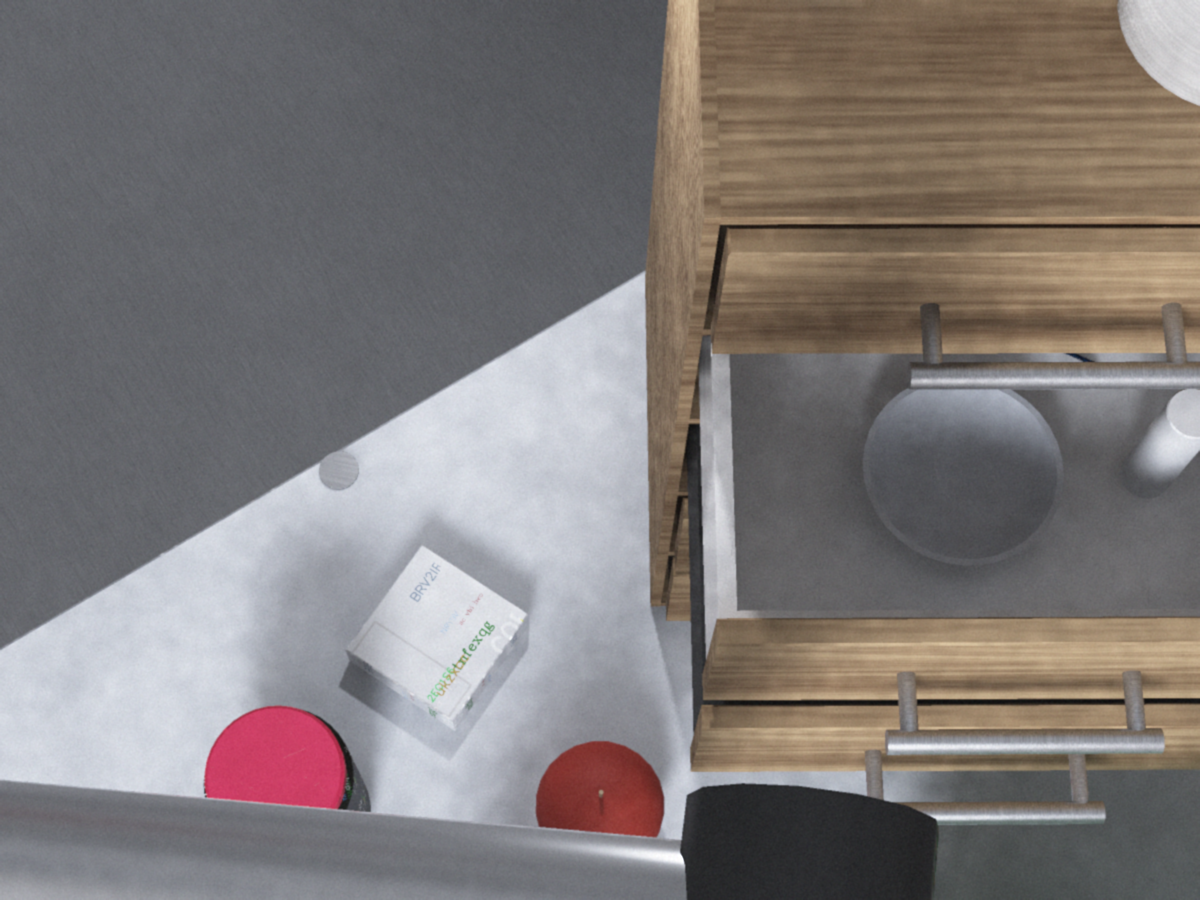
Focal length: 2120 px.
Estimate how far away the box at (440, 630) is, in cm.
130.0
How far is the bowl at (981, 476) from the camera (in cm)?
98.0
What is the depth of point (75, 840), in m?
0.694
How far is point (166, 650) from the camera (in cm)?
131.5
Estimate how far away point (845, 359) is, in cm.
102.0
